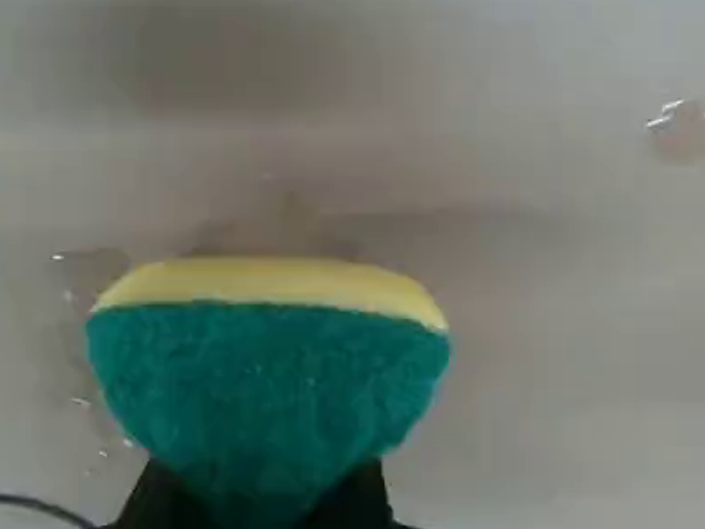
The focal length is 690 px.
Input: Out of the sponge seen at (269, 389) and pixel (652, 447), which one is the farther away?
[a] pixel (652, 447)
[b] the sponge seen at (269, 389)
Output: a
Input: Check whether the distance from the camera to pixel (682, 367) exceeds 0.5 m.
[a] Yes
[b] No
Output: b
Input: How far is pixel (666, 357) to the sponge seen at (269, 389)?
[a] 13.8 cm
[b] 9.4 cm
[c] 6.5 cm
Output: a
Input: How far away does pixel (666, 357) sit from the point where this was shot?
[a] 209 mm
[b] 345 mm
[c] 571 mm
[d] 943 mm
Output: a
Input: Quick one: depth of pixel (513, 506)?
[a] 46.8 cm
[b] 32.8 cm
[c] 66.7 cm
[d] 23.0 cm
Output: d
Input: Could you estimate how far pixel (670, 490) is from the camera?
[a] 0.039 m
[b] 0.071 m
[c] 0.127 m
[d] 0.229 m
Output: d
